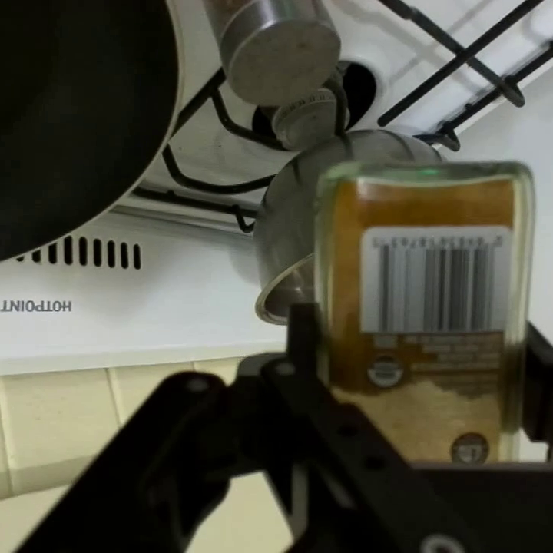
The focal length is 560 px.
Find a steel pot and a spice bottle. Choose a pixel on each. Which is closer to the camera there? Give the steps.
Steel pot: pixel (284, 220), depth ~ 34.3 cm
Spice bottle: pixel (425, 227), depth ~ 13.1 cm
Depths: 13.1 < 34.3
Closer: spice bottle
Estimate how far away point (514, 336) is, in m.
0.13
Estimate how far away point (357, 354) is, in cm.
13.6
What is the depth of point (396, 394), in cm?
13.7
